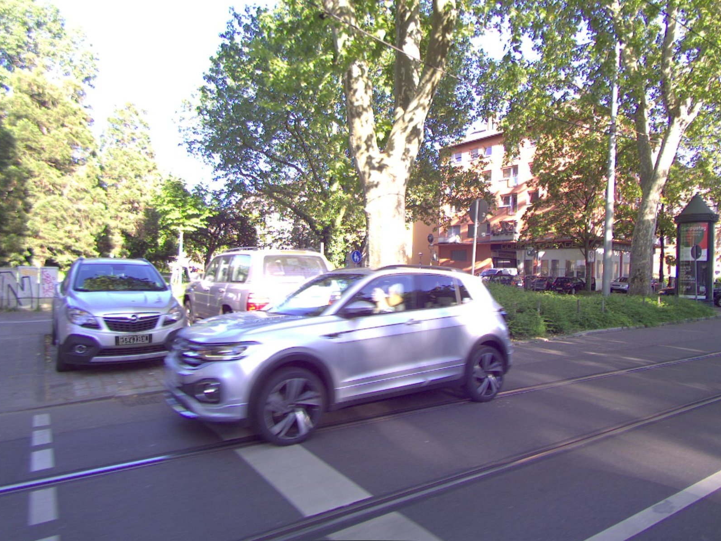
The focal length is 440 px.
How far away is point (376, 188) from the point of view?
426 inches

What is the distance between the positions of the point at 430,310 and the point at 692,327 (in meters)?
12.7

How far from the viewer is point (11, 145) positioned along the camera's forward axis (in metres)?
29.9

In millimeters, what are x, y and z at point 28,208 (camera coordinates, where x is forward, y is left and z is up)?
(31999, 23734, 4229)

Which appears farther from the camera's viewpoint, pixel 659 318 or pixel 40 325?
pixel 659 318

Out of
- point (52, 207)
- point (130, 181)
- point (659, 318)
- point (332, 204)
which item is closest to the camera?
point (659, 318)

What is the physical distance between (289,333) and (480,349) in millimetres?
2407

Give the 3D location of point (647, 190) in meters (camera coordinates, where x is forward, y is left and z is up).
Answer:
(20.29, -13.21, 3.53)

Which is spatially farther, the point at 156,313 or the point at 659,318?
the point at 659,318

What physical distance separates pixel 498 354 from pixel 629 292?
50.7ft

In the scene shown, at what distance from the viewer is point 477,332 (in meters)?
5.16

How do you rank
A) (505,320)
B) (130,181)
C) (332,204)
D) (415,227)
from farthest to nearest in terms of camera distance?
(415,227) → (130,181) → (332,204) → (505,320)

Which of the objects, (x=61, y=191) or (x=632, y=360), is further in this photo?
(x=61, y=191)

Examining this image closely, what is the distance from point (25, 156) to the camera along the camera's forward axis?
101 ft

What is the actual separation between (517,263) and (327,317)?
1788 inches

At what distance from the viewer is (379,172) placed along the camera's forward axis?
10.8 meters

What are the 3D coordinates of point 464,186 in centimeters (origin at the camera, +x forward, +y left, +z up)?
(3042, -713, 555)

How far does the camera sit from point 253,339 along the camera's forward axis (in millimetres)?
4101

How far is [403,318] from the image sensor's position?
462 cm

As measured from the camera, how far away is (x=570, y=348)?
9.14 meters

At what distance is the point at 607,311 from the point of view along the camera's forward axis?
14.1 m

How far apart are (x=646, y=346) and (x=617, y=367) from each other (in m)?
3.13

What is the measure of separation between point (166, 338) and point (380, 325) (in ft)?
12.4
